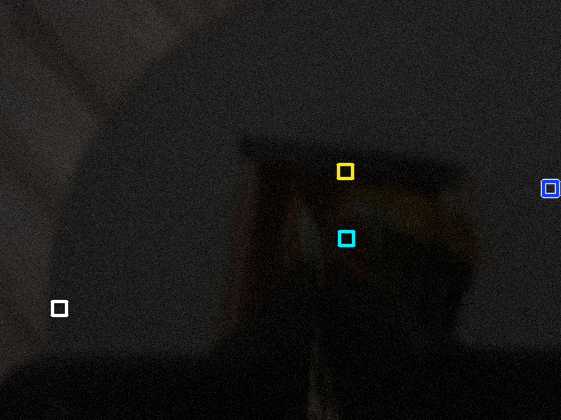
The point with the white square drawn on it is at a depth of 9.3 inches.
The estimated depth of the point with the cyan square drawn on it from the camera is 5.3 inches.
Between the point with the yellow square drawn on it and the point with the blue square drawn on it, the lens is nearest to the point with the yellow square drawn on it.
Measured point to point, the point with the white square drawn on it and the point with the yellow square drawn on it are 8.4 inches apart.
